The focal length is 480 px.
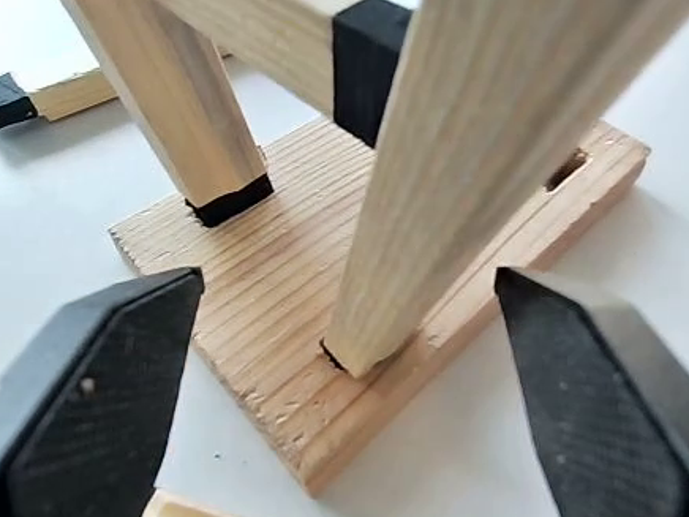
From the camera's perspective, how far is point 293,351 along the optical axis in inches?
6.67

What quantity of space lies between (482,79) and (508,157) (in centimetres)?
1.2

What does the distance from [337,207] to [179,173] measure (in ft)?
0.22

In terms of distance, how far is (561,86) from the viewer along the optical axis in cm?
6.0

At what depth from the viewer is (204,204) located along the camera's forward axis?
199 millimetres

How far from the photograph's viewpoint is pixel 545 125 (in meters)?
0.07

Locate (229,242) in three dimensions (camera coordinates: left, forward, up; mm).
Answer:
(48, 202, 7)

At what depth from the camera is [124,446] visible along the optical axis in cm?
7.3

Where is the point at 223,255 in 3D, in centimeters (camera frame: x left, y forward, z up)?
(4.9, 19.8, 0.1)

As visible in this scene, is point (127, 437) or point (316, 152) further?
point (316, 152)

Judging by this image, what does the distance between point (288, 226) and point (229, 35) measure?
4.01 inches

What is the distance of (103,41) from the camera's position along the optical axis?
5.79 inches

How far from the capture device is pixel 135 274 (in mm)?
214

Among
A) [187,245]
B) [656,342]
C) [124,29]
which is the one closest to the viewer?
[656,342]

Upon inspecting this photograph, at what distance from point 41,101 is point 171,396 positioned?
23.7cm

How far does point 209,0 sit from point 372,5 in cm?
4.5

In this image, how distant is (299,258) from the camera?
0.646 ft

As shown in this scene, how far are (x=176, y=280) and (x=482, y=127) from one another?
0.203ft

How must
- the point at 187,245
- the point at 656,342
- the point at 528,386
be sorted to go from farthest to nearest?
1. the point at 187,245
2. the point at 528,386
3. the point at 656,342

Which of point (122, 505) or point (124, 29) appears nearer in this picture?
point (122, 505)

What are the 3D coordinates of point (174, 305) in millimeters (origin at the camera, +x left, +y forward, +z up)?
(31, 91, -9)

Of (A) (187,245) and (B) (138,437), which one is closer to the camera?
(B) (138,437)

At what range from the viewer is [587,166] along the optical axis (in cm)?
22.7
